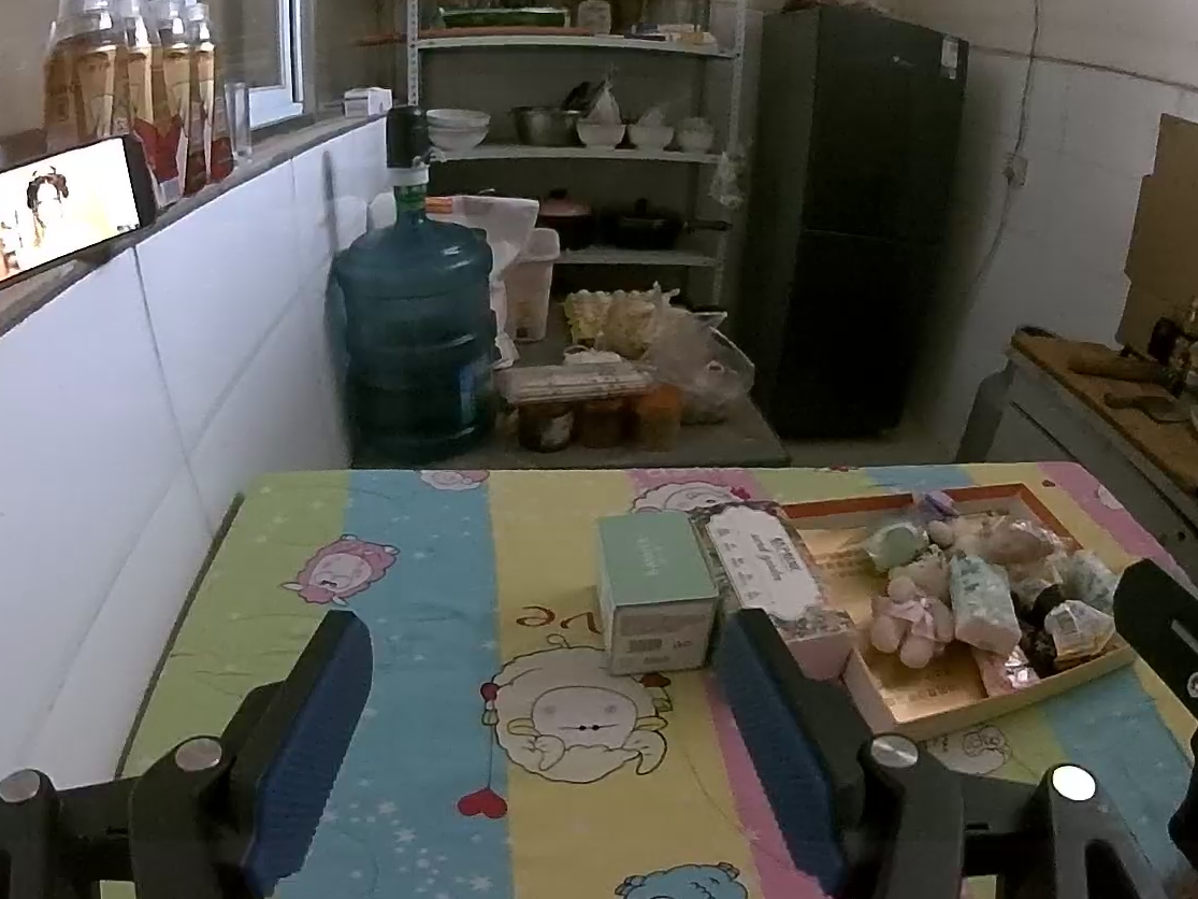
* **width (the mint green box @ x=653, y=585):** 7.5 centimeters
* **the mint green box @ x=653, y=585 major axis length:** 10.8 centimeters
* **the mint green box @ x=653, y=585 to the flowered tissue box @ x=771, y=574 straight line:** 8.3 centimeters
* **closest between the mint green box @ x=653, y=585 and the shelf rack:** The mint green box
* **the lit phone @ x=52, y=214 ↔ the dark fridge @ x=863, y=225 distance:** 204.4 centimeters
